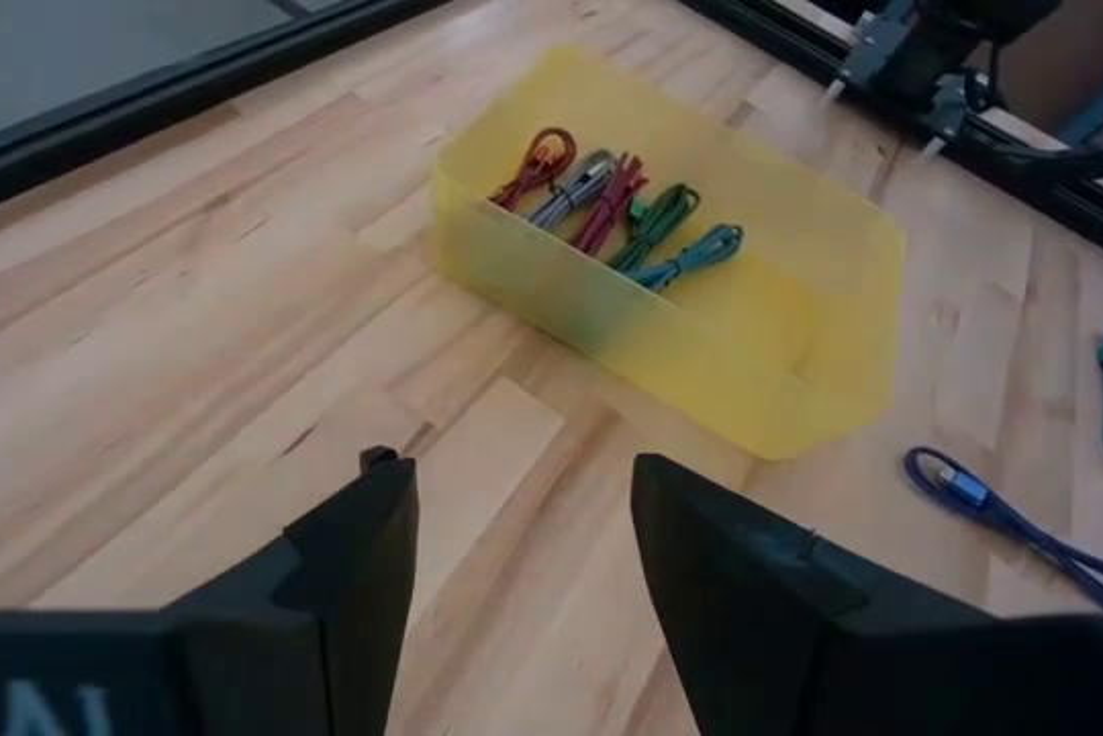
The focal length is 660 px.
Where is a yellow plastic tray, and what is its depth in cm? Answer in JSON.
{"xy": [703, 344], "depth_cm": 31.6}
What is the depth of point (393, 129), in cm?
45.4
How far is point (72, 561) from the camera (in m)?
0.256
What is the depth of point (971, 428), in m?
0.429
